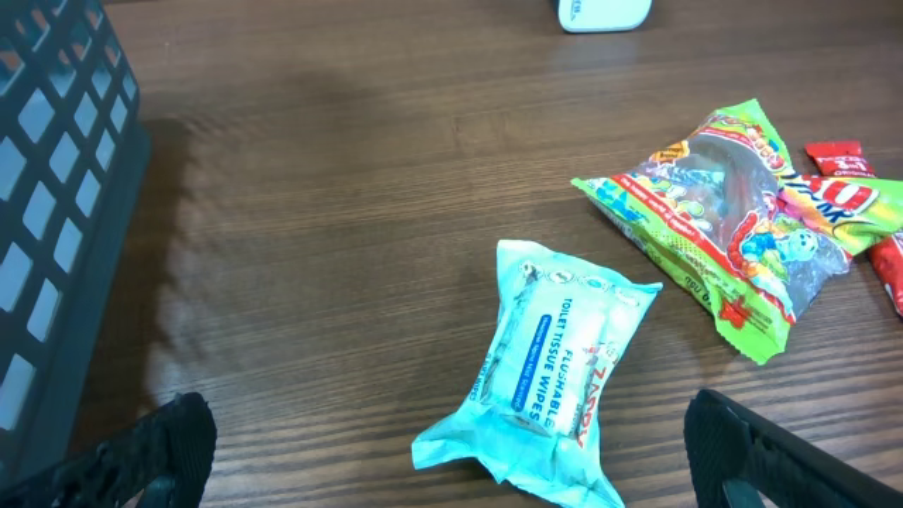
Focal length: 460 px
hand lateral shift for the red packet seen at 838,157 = 26.8 centimeters to the right.
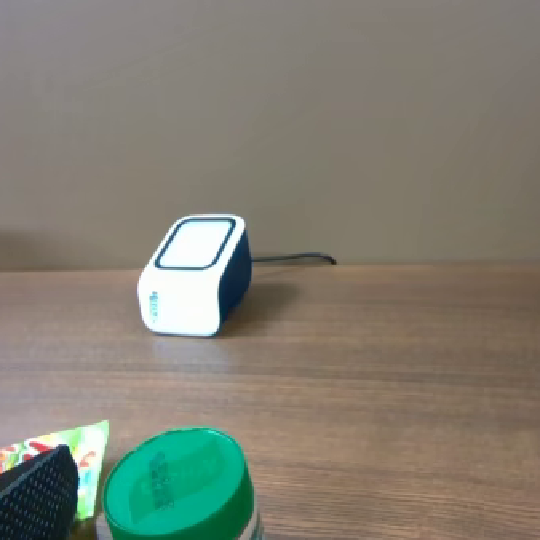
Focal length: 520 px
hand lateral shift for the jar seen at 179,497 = 6.4 centimeters to the left.
